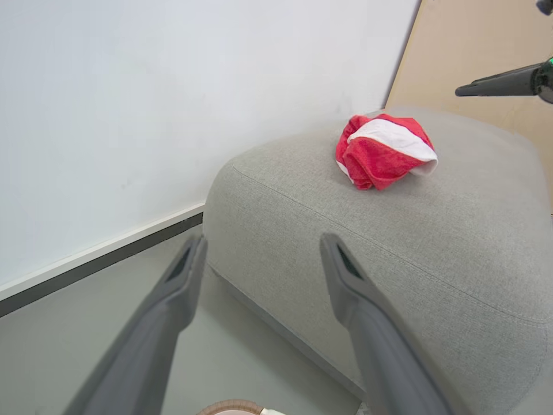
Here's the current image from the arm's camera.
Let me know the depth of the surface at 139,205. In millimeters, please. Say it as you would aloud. Six hundred fifty-six millimetres.
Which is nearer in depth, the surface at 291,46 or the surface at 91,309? The surface at 91,309.
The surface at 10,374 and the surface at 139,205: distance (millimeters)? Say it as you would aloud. Three hundred ninety-seven millimetres.
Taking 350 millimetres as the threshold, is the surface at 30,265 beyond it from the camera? Yes.
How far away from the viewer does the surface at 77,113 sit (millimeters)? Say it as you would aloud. Four hundred seventy millimetres.
